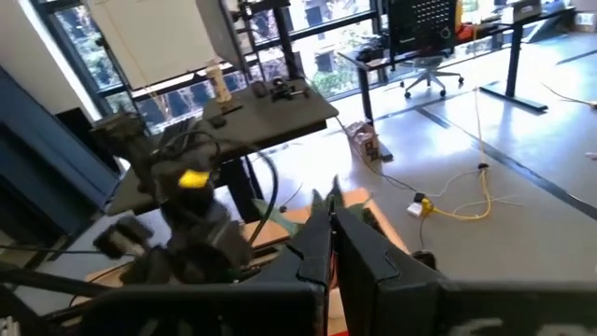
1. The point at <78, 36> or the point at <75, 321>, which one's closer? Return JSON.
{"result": "point at <75, 321>"}
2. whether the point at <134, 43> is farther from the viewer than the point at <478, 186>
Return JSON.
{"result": true}
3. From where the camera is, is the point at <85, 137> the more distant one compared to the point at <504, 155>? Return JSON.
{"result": true}
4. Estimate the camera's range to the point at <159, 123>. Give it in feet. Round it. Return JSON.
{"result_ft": 10}
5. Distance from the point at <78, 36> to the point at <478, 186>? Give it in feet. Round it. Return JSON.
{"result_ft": 13}
